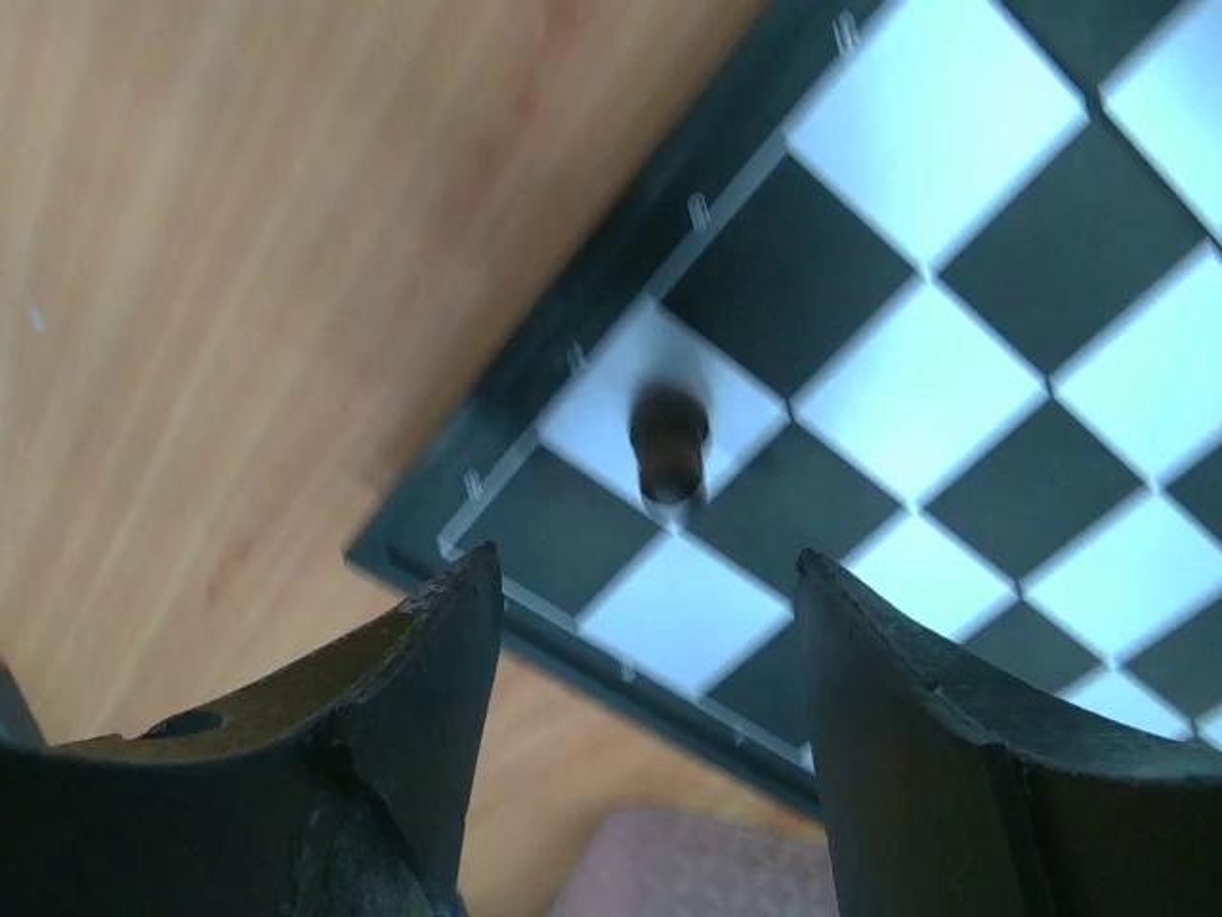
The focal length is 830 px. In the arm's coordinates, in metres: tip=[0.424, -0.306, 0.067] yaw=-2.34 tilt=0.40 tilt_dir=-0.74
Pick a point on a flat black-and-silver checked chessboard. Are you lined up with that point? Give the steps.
Flat black-and-silver checked chessboard: pixel (1169, 384)
Going straight down, the gripper lands at: (650, 496)
Offset right in the image ≈ 0.099 m
Offset up in the image ≈ 0.028 m
Image right, in the arm's axes = (cos(yaw), sin(yaw)) = (cos(-2.34), sin(-2.34)) = (-0.696, -0.718)
Image up, in the arm's axes = (-sin(yaw), cos(yaw)) = (0.718, -0.696)
Move = offset right × image right + offset up × image up = 0.099 × (-0.696, -0.718) + 0.028 × (0.718, -0.696) = (-0.049, -0.091) m
New position = tip + move = (0.424, -0.306) + (-0.049, -0.091) = (0.375, -0.397) m
Distance to move = √((-0.049)² + (-0.091)²) = 0.103 m
Lined up (within 0.02 m)? 0.103 ≥ 0.02, so no
